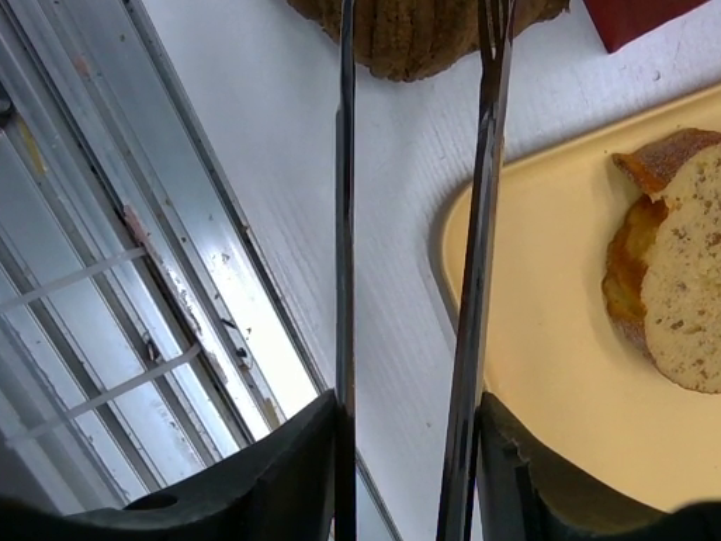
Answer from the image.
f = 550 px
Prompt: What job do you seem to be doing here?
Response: Handling baked goods with tongs

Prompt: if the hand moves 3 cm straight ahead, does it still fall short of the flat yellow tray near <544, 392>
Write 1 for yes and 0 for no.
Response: 1

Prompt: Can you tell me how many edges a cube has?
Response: Twelve edges

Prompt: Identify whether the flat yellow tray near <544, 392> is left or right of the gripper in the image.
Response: right

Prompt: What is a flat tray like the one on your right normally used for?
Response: It is normally used for carrying or serving food.

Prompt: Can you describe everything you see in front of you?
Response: My two long metal gripper fingers reach over a pale work surface, with a yellow tray holding a piece of bread or pastry on the right. A brown ridged item sits at the top, near the corner of something red. On the left is a shiny metal structure with rails and some crumbs or dirt on it.

